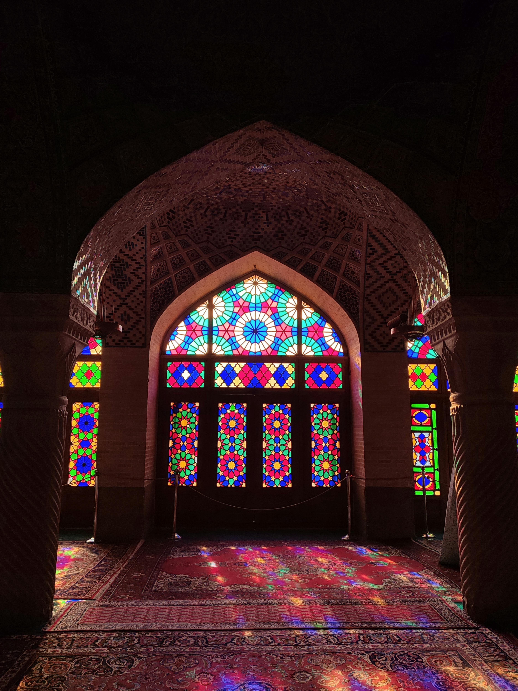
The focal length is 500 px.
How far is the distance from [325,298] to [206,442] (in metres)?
3.52

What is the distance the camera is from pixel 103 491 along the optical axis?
830cm

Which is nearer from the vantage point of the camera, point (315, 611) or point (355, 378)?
point (315, 611)

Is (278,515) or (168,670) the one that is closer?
(168,670)

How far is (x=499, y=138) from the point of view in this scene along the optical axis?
491cm

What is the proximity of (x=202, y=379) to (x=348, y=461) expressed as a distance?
10.5 ft

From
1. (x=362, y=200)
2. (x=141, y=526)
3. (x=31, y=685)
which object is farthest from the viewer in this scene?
(x=141, y=526)

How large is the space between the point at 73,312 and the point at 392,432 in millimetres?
5900

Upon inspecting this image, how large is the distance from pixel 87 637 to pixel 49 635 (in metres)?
0.34

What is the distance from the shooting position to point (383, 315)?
902cm

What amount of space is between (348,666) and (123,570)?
362 cm

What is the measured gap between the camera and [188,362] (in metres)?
9.80

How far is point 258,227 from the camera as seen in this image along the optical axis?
8883 millimetres

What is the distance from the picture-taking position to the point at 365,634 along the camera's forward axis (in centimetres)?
449

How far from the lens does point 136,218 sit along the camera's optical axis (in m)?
5.78

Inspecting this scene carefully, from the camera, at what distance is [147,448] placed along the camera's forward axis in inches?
341

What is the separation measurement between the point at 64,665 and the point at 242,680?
1411 mm

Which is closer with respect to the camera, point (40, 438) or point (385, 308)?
point (40, 438)

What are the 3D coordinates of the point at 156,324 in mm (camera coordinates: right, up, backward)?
(-1831, 367, -8977)

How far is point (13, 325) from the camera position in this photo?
5016mm

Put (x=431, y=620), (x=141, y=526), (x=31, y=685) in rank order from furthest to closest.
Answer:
(x=141, y=526) > (x=431, y=620) > (x=31, y=685)

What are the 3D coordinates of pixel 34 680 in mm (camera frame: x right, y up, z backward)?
(-1666, -2476, -3711)

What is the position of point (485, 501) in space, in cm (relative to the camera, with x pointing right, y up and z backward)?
(220, -151, -486)
